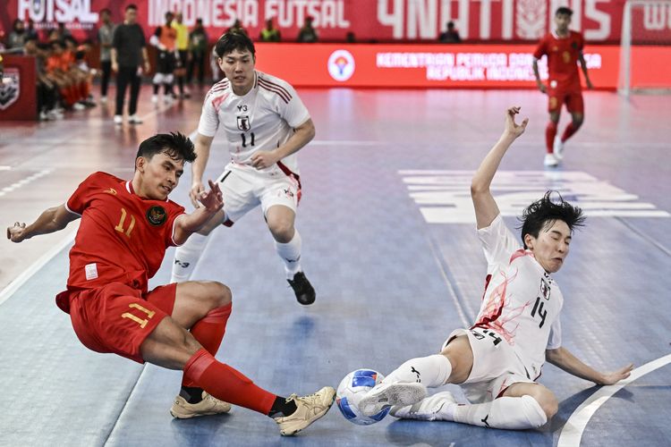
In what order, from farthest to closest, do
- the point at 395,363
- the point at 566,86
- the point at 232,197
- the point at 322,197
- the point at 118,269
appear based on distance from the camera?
the point at 566,86, the point at 322,197, the point at 232,197, the point at 395,363, the point at 118,269

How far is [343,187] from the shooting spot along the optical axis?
39.8 ft

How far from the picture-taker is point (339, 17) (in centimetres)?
3250

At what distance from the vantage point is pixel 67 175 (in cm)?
1270

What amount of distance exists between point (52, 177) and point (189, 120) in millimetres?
7327

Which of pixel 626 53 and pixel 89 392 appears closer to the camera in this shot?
pixel 89 392

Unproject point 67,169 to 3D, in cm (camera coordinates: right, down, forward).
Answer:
(-356, -72, 1325)

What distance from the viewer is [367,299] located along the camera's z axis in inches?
287

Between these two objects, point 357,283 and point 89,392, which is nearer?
point 89,392

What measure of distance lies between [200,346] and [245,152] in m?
2.85

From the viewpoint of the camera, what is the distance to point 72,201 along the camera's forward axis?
16.3 feet

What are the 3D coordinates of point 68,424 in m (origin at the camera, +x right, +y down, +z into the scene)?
(-1.31, 0.99, 4.90)

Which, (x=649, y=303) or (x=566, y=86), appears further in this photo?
(x=566, y=86)

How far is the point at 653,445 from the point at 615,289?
291cm

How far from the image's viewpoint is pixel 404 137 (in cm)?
1728

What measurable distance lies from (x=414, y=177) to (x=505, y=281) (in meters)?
7.78

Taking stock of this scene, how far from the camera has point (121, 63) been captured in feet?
63.4

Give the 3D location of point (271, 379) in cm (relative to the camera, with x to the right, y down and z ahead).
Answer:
(-36, 87, 557)

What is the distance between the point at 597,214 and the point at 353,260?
3.24 meters

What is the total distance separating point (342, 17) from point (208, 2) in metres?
4.35

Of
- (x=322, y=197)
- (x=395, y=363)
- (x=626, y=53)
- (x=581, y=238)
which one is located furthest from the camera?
(x=626, y=53)

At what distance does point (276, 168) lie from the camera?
7227 millimetres

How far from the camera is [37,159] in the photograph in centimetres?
1413
